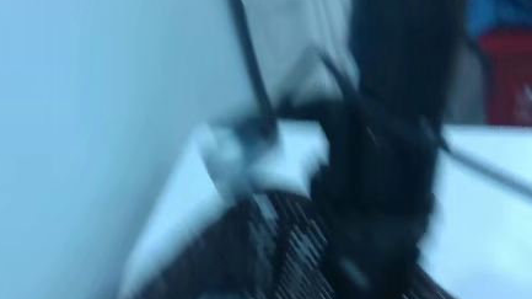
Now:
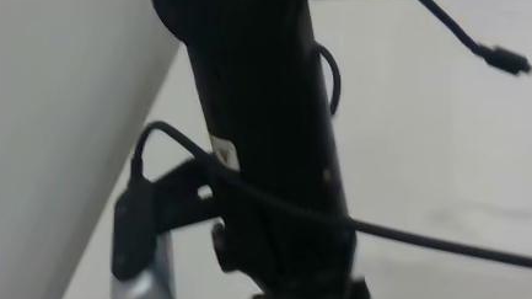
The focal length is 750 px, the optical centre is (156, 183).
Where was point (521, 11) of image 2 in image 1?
[505, 153]
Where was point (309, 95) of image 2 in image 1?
moved
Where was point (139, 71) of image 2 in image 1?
[138, 190]
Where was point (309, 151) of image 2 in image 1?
moved
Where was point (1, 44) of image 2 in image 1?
[8, 161]
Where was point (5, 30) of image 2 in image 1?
[12, 147]
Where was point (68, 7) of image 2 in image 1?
[73, 128]
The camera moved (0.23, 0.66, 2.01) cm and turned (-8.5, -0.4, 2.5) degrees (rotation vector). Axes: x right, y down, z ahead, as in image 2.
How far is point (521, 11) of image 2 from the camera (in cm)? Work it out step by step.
In image 1: (505, 153)
Lens distortion: too large to triangulate
Depth by eye ≈ 76.3 cm
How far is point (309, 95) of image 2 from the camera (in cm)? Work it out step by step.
In image 1: it moved, so can't triangulate
Depth by eye ≈ 35.9 cm
